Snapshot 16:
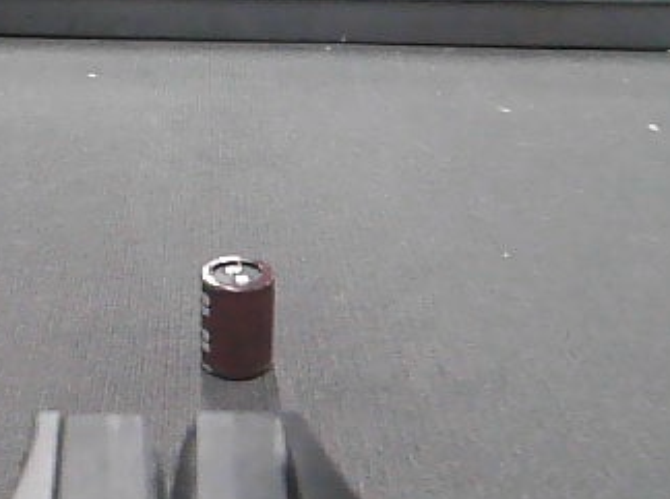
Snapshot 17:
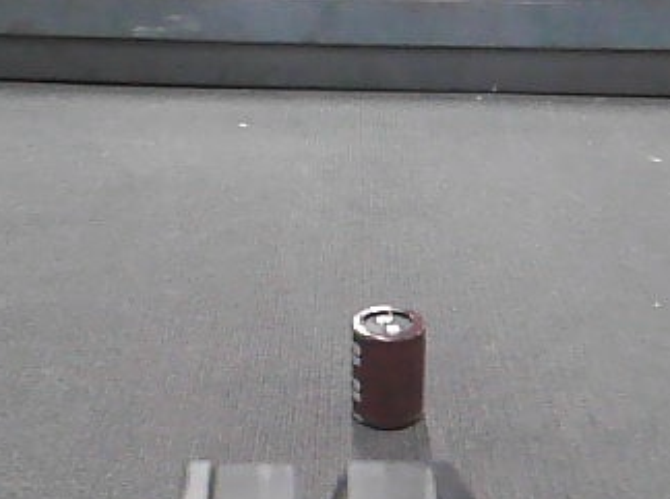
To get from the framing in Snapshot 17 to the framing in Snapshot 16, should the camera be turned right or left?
right
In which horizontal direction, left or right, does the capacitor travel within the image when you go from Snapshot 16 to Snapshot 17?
right
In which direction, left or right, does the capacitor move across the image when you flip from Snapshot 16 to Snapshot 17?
right
